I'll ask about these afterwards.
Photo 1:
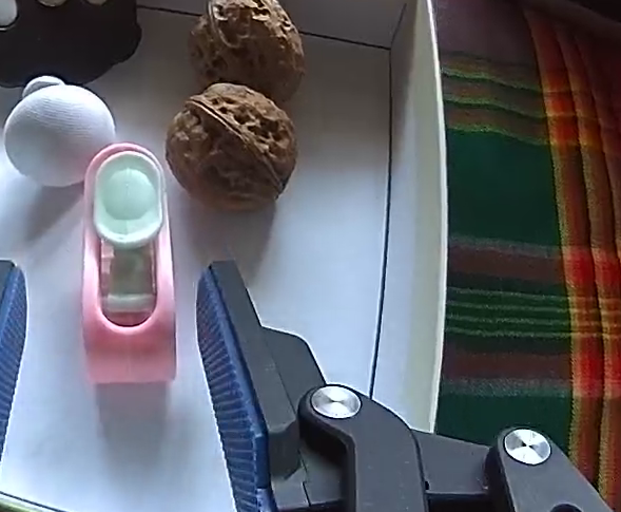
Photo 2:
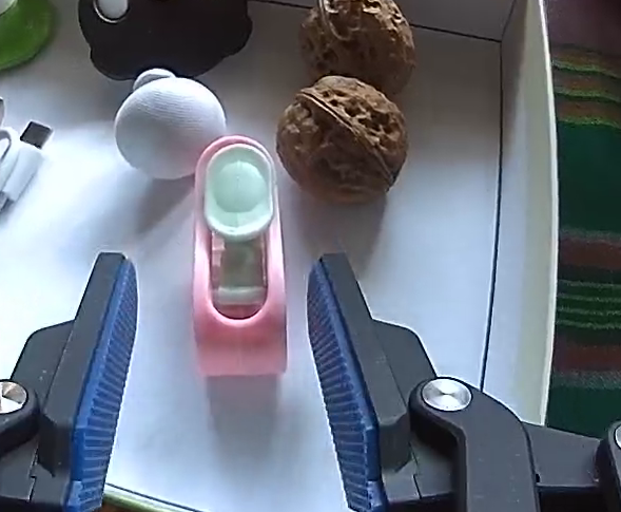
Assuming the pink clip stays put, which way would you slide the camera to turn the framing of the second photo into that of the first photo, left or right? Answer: right
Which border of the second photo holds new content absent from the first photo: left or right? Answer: left
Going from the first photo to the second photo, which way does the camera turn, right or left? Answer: left
